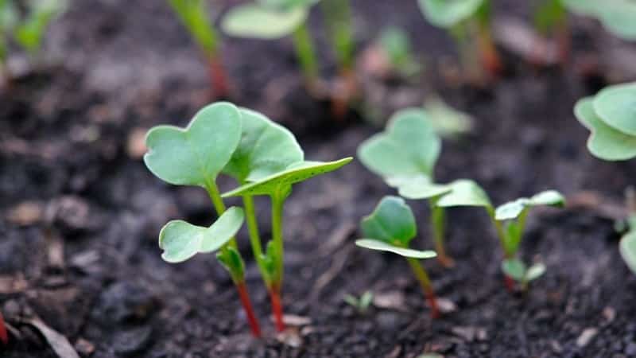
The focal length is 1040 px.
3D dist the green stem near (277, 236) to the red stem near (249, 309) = 17 millimetres
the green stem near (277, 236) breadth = 2 millimetres
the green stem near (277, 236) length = 18 millimetres
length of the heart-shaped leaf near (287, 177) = 24 millimetres
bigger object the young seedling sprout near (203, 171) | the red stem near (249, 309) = the young seedling sprout
